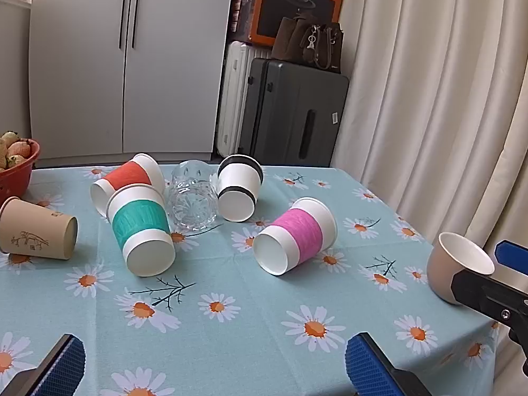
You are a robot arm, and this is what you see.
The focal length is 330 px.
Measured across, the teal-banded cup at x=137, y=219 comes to 0.060 m.
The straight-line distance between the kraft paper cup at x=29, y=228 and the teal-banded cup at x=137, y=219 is 0.127 m.
